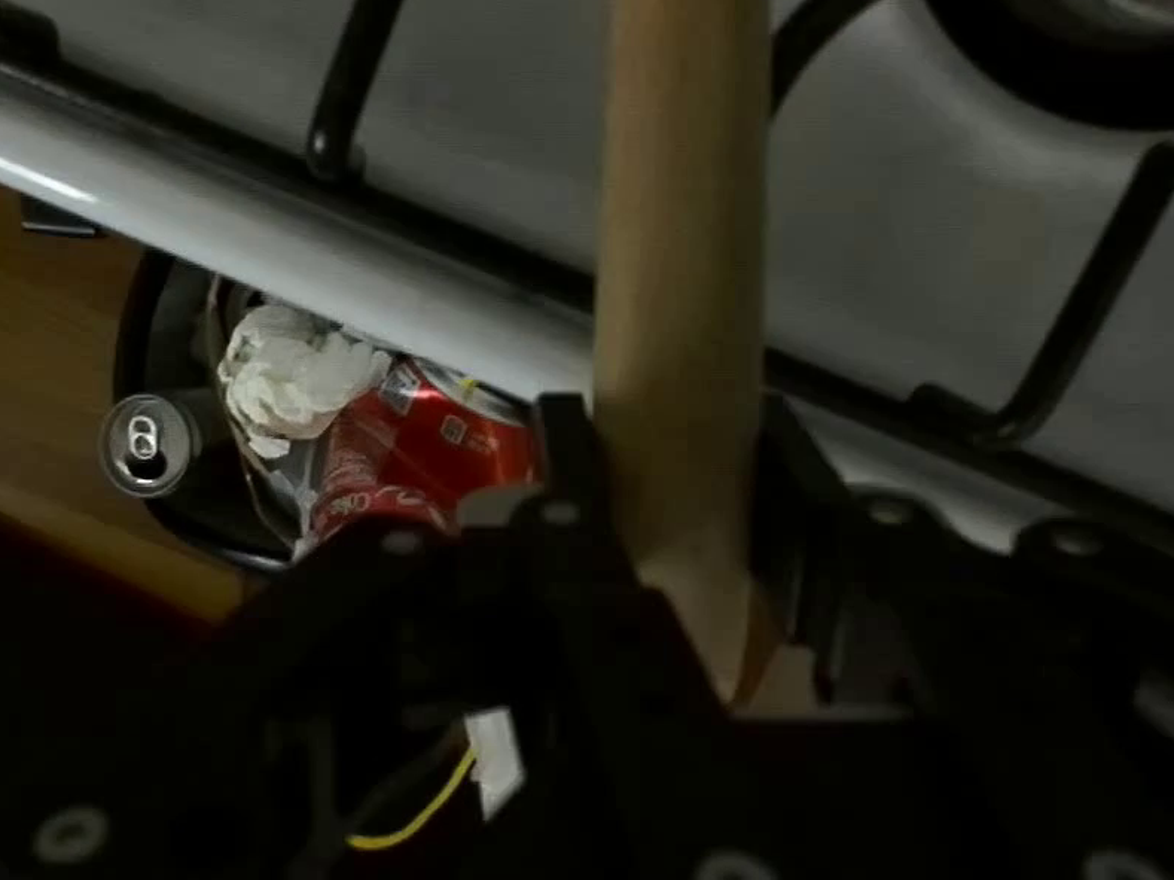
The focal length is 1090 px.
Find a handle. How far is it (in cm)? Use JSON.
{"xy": [682, 182], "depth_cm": 15.1}
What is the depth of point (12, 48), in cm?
19.2
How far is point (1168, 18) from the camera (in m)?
0.191
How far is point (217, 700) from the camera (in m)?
0.094
